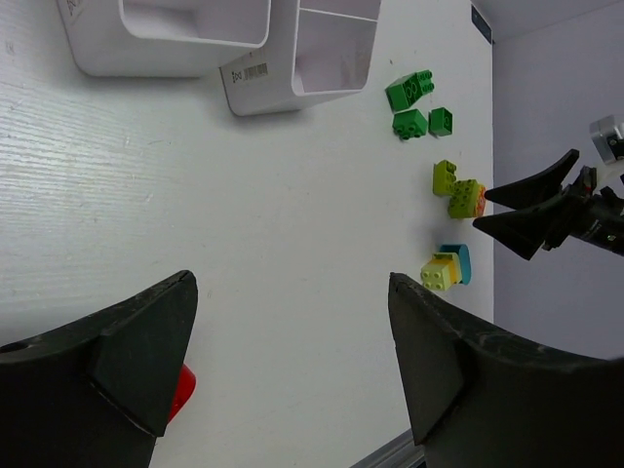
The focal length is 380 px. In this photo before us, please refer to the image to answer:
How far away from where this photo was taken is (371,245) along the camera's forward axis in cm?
45.2

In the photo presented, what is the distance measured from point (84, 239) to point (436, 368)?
21.8 cm

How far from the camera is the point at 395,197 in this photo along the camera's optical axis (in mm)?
489

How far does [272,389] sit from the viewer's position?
33.9 cm

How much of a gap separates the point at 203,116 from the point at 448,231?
443 mm

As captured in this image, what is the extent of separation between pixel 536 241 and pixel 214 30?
41.7 centimetres

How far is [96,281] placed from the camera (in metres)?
0.24

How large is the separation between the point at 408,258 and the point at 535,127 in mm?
485

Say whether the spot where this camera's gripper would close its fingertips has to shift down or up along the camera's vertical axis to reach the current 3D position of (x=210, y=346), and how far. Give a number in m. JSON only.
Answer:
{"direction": "down", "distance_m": 0.067}

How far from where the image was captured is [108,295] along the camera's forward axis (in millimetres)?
241

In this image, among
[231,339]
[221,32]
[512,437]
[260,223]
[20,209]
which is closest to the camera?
[512,437]

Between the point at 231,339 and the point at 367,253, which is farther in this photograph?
the point at 367,253

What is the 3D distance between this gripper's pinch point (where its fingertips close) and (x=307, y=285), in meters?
0.23

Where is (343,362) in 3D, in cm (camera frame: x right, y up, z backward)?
(4.2, -13.4, -41.1)

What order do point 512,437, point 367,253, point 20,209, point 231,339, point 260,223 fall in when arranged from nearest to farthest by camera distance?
point 512,437 → point 20,209 → point 231,339 → point 260,223 → point 367,253

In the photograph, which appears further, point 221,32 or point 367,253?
point 367,253

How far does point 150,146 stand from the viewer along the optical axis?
0.26 meters

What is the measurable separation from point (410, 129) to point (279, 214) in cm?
23.5

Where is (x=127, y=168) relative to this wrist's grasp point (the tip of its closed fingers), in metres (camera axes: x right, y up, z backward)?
(-0.111, 0.062, -0.100)

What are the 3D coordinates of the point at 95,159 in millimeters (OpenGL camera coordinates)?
(-130, 49, -236)

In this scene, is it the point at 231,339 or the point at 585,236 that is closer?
the point at 231,339

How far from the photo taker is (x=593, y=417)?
0.05 m

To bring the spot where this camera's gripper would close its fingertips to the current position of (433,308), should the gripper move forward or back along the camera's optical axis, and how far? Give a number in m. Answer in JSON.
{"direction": "back", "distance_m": 0.046}

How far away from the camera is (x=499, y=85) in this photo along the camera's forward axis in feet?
2.68

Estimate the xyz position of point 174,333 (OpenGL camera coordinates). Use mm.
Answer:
(-43, -31, -125)

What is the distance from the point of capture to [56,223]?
0.722 ft

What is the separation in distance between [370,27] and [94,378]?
0.31m
